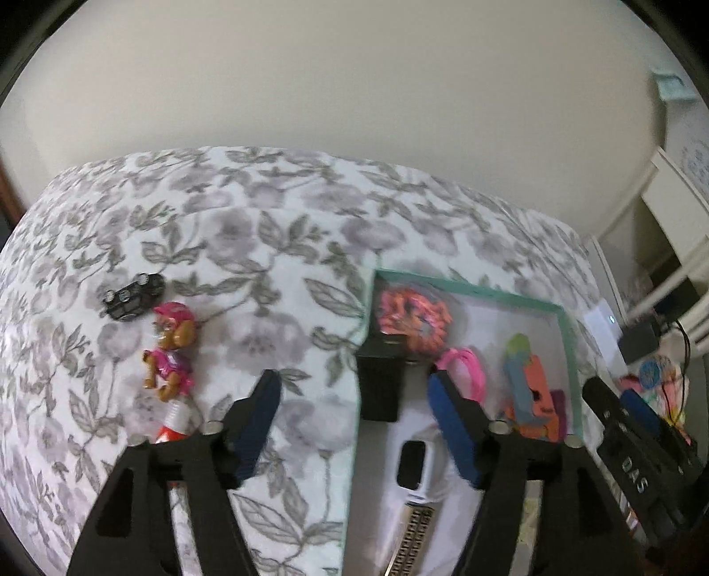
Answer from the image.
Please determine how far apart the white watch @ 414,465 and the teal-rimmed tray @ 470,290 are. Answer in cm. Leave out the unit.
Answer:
16.5
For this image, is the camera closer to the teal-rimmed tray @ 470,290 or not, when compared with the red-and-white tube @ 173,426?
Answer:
no
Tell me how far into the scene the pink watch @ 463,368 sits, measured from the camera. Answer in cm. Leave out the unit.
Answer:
22.5
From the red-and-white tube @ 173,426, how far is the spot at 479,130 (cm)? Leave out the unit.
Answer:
49.5
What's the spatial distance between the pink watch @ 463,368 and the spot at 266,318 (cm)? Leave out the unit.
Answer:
18.0
